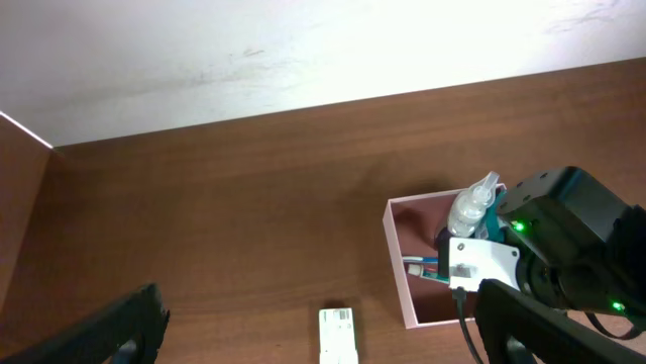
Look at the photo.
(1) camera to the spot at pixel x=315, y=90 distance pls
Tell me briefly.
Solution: 71.2 cm.
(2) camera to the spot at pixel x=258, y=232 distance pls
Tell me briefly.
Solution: 62.2 cm.
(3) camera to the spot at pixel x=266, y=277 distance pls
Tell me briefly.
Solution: 58.2 cm.
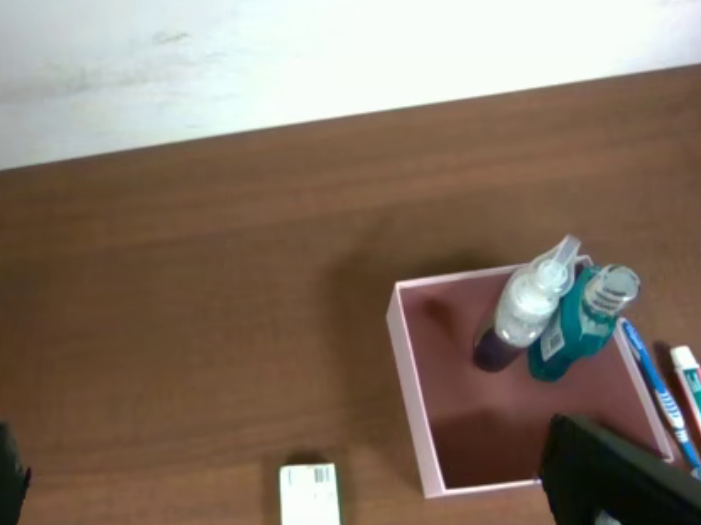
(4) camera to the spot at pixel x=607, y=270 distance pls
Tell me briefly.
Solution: 45.5 cm.
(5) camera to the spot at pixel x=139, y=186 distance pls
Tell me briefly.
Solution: 69.6 cm.
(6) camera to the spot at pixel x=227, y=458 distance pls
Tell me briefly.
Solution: 55.0 cm.
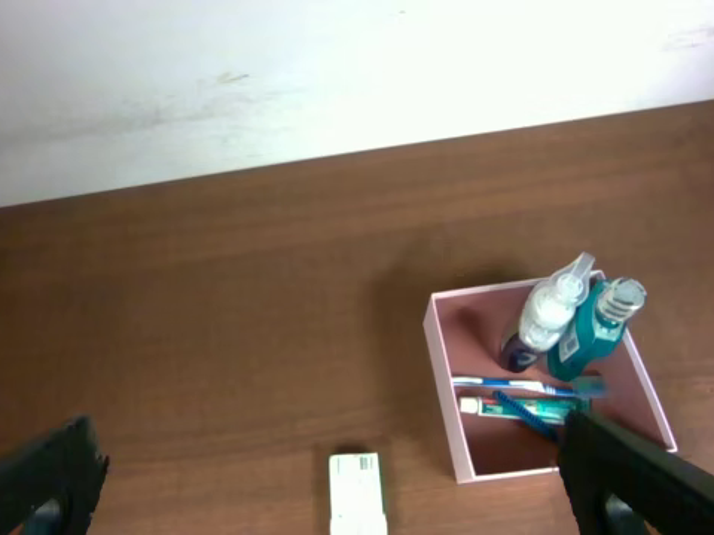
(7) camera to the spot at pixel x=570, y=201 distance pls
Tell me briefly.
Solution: 69.7 cm.
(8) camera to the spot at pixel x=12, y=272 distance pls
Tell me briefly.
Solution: 67.9 cm.
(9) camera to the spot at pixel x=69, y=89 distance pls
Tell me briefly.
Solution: 57.6 cm.
